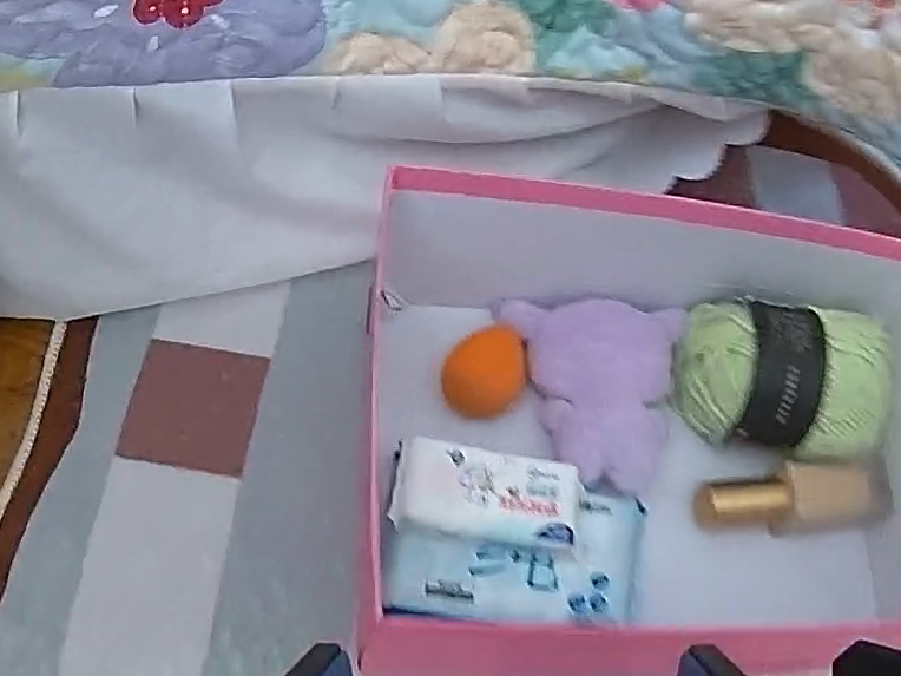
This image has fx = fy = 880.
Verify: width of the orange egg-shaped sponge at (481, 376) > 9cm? no
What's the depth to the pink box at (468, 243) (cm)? around 41.6cm
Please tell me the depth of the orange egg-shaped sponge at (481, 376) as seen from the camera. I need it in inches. around 16.7in
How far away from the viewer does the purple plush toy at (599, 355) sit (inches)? around 17.1in
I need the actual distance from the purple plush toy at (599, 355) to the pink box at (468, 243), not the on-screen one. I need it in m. around 0.085m
